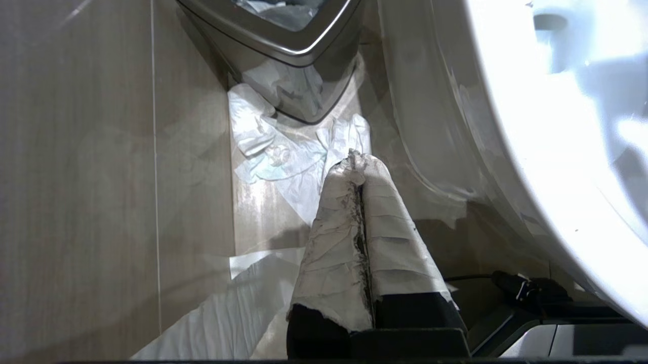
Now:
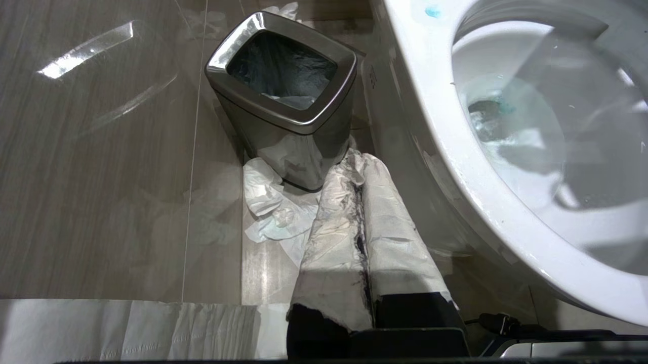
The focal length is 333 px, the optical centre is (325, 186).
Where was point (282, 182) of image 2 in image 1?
[275, 112]
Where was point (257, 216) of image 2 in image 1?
[247, 155]
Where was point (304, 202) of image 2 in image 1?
[301, 137]
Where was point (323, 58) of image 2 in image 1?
out of view
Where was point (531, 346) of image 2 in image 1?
[556, 327]
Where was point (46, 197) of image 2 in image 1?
out of view
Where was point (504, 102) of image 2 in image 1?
[573, 19]
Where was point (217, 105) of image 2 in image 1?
[181, 14]
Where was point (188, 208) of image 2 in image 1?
[154, 167]
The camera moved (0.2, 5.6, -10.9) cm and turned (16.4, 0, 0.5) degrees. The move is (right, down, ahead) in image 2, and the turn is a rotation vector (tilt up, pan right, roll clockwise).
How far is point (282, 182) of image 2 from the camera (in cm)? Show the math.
In image 1: (275, 112)
Lens distortion: small
With the camera's turn undone = (275, 112) rotated by (-16.4, 0, -0.5) degrees = (276, 209)
Disparity in y = 209 − 182 = 27 px
Pixels from centre = 209 − 186 = 23 px
Depth = (focal length × move down − pixels from centre × move ahead) / disparity = (333 × 5.6 − 23 × (-10.9)) / 27 = (1864.8 − (-250.7)) / 27 = 2115.5 / 27 = 78.4 cm
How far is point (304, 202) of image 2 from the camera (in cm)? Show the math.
In image 1: (301, 137)
Lens distortion: small
With the camera's turn undone = (301, 137) rotated by (-16.4, 0, -0.5) degrees = (301, 233)
Disparity in y = 233 − 202 = 31 px
Pixels from centre = 233 − 186 = 47 px
Depth = (focal length × move down − pixels from centre × move ahead) / disparity = (333 × 5.6 − 47 × (-10.9)) / 31 = (1864.8 − (-512.3)) / 31 = 2377.1 / 31 = 76.7 cm
